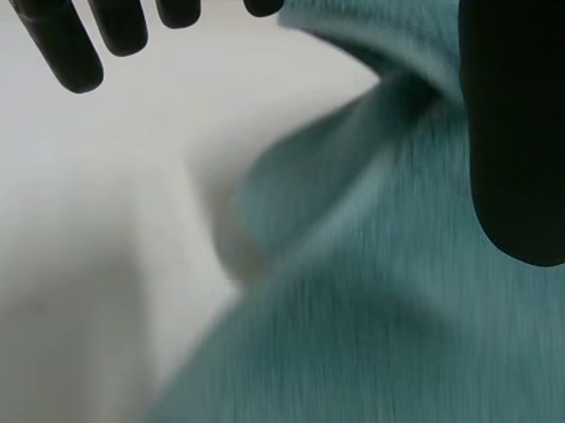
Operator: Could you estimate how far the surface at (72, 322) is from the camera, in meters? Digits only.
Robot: 0.223
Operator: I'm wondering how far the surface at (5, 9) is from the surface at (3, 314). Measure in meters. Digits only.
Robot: 0.488
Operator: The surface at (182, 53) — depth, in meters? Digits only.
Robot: 0.518
